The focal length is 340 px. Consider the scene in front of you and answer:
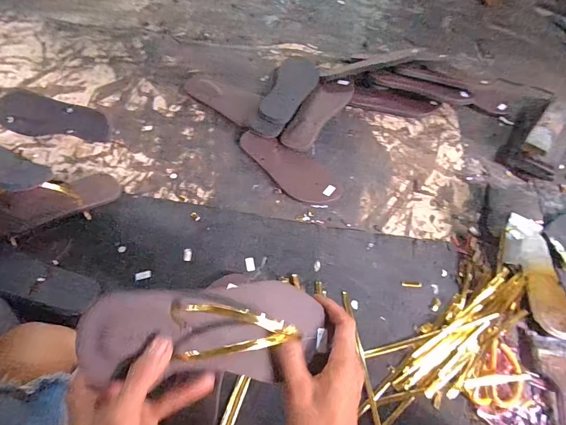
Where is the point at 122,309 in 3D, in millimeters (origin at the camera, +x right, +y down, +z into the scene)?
(-137, 83, 294)

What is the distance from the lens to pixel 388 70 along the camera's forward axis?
857 millimetres

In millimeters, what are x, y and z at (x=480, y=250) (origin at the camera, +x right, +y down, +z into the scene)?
(374, 72, 653)

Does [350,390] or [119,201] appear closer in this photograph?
[350,390]

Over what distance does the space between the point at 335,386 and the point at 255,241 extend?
0.35m

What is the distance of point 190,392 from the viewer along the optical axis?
32.9cm

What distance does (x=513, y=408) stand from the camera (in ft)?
1.75

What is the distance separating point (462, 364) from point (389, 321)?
0.401 ft

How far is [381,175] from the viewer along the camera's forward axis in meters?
0.73

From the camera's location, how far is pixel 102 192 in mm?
670

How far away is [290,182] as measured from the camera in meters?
0.71

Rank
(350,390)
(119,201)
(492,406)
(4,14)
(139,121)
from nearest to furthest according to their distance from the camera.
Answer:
(350,390) < (492,406) < (119,201) < (139,121) < (4,14)

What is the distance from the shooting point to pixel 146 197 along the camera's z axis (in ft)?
2.26

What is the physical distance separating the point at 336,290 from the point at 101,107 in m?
0.67

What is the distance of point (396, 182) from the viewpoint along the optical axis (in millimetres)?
723

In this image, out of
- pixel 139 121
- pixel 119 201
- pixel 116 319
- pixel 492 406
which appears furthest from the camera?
pixel 139 121

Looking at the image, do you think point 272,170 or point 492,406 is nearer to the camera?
point 492,406

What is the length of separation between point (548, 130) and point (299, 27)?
2.232ft

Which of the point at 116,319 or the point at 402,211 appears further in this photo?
the point at 402,211

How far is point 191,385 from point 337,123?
0.65 meters

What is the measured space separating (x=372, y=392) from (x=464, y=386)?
0.14m

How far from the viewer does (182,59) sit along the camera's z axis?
898 millimetres

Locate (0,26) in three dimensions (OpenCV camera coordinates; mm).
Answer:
(-743, -489, 906)
